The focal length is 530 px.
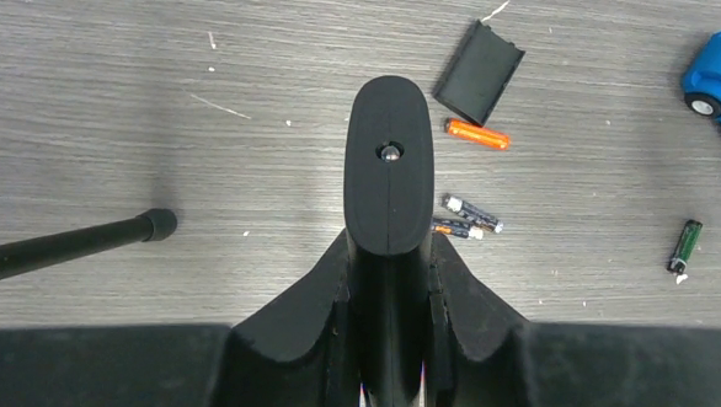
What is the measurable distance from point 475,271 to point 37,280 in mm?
265

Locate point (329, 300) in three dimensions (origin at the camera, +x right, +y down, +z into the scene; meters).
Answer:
(-0.005, 0.017, 0.093)

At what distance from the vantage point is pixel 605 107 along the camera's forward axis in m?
0.367

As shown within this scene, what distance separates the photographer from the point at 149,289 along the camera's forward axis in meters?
0.328

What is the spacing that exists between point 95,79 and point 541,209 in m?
0.295

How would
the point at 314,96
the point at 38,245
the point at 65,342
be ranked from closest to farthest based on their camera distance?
the point at 65,342, the point at 38,245, the point at 314,96

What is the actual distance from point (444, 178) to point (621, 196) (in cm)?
13.6

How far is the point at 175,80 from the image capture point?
0.323m

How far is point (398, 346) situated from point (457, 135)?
0.871ft

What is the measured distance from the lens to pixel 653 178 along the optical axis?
376 millimetres

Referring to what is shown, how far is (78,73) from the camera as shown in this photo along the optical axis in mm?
315

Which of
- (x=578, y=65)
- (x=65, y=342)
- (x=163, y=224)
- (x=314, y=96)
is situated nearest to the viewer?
(x=65, y=342)

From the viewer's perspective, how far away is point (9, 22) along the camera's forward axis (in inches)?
12.14

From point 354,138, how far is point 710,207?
0.400m

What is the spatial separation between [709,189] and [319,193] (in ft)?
0.967

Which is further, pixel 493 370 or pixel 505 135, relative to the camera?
pixel 505 135

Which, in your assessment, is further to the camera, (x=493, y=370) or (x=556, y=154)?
(x=556, y=154)

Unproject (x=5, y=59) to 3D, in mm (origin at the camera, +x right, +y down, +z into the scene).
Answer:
(-200, -82, 309)

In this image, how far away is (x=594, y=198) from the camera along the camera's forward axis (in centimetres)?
37.0

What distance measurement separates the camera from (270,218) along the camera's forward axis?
33.6cm

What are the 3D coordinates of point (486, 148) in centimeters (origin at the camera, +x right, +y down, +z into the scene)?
(8.6, -3.8, 35.6)

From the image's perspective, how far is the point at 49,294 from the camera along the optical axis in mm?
320

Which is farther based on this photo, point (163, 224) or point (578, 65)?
point (578, 65)
